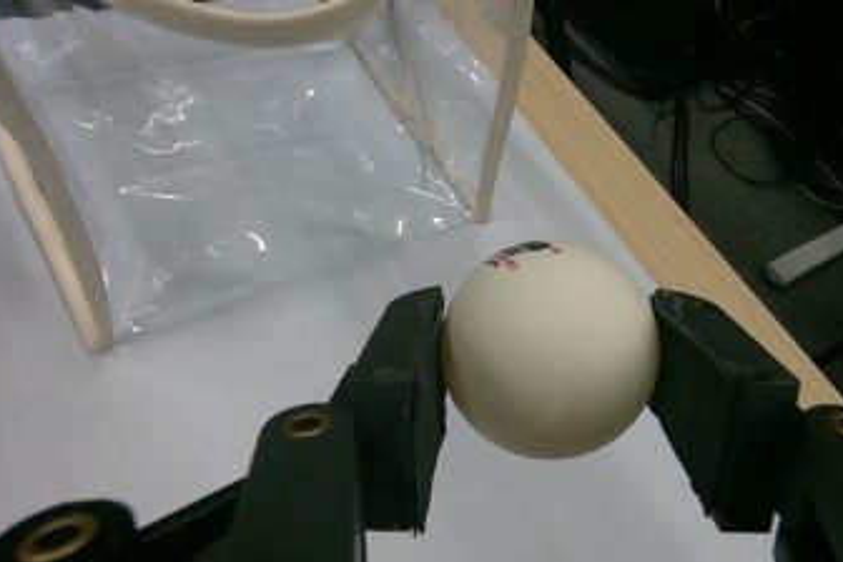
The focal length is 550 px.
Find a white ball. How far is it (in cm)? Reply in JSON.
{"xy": [550, 337], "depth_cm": 7.6}
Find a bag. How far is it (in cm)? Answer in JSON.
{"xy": [244, 139], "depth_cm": 37.1}
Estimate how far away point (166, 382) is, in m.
0.279
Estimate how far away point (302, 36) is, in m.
0.150
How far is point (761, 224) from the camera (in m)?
1.438
